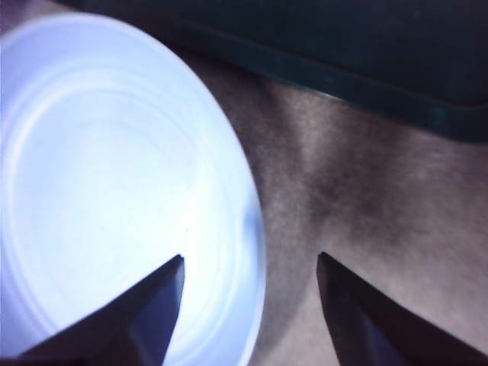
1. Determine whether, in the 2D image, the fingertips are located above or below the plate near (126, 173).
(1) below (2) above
(1) below
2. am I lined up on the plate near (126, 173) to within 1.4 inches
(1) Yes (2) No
(2) No
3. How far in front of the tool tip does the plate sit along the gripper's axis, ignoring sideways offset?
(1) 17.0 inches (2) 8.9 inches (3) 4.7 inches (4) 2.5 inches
(4) 2.5 inches
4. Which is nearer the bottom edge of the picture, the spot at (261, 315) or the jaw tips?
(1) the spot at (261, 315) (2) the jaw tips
(1) the spot at (261, 315)
